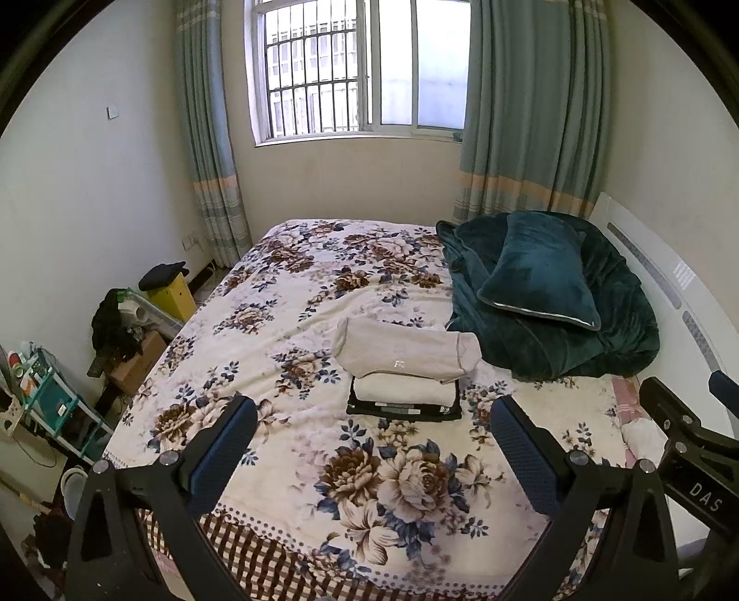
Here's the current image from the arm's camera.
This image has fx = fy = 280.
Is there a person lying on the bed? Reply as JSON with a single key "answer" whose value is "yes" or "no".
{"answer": "no"}
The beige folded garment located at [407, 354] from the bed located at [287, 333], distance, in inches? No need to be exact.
18
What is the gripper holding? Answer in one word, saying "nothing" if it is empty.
Nothing
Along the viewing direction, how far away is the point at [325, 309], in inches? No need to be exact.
40
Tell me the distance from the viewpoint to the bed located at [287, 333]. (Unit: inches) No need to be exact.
37
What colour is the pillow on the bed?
Dark teal
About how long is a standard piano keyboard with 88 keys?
A standard 88-key piano keyboard is about 1.2 metres long.
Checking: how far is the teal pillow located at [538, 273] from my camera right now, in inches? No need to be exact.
31
